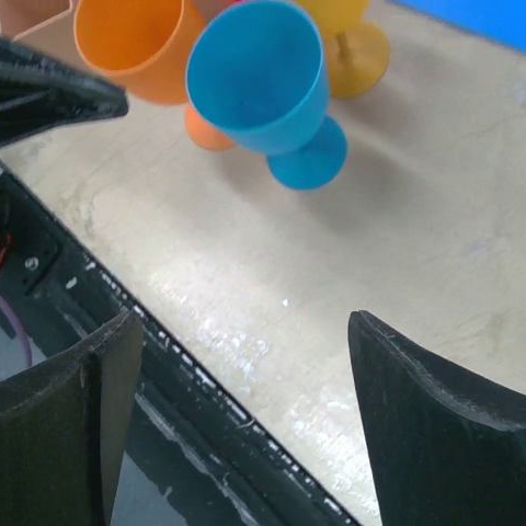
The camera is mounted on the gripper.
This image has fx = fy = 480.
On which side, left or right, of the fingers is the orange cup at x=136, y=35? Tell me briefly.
The answer is left.

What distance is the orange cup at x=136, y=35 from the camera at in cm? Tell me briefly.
Roughly 36.9 centimetres from the viewpoint.

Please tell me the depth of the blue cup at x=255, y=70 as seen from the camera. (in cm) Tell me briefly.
Its depth is about 33.5 centimetres.

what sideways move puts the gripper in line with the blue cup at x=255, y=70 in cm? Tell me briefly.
0.6 centimetres right, approximately.

